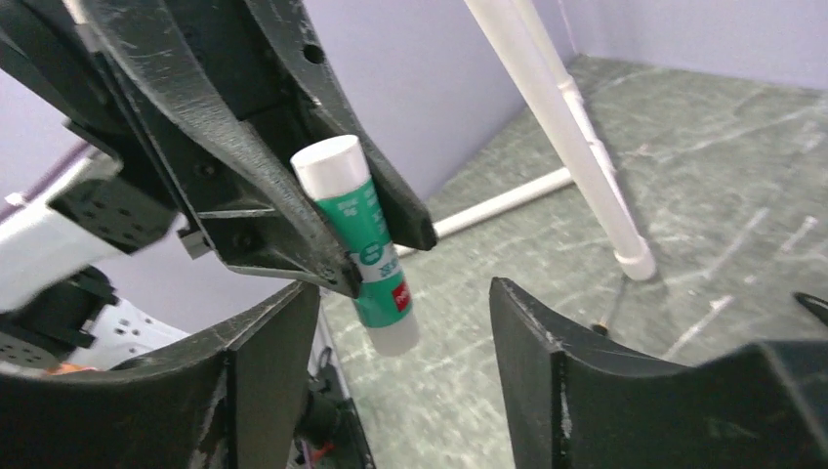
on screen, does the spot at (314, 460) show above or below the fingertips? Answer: below
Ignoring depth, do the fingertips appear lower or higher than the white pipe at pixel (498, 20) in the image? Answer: lower
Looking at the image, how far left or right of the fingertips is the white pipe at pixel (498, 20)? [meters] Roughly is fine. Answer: right 0.06
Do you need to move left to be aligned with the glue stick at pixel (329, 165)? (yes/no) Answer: yes
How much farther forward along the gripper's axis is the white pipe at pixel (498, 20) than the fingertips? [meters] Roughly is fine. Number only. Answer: 0.21
